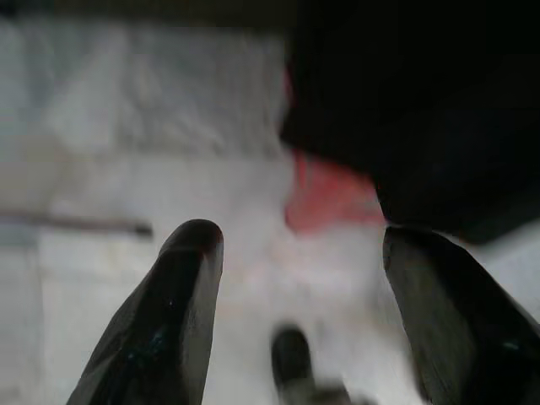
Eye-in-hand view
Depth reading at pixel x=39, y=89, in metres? It's about 0.806 m away.
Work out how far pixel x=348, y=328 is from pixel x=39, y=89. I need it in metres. That's roughly 0.877 m.
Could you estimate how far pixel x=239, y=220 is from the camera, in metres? Somewhere near 0.662 m.
